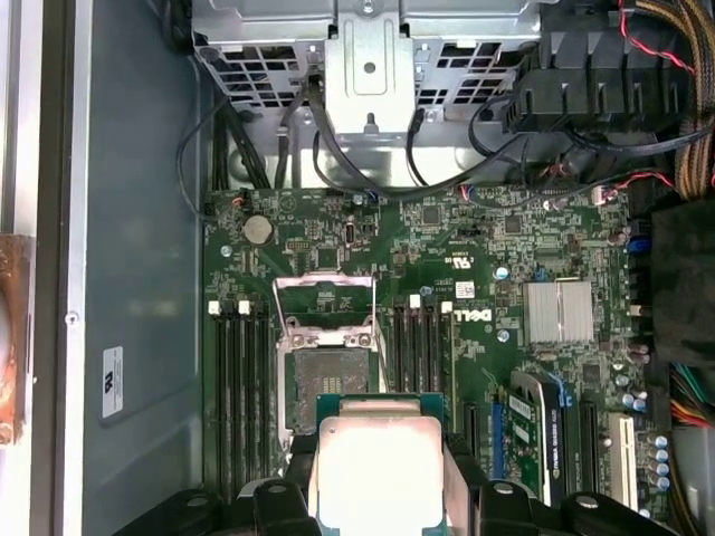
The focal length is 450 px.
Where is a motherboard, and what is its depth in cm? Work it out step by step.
Position in the image: (497, 309)
Endpoints: (203, 349), (647, 353)
Size in pixels = sqrt((647 - 203)^2 + (353 - 349)^2) = 444 px
Actual size: about 30.6 cm
Distance from the camera = focal length * actual size / size in pixels = 450 * 30.6 / 444 = 31.0 cm
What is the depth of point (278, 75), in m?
0.281
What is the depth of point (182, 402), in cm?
28.0
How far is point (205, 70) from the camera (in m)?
0.319
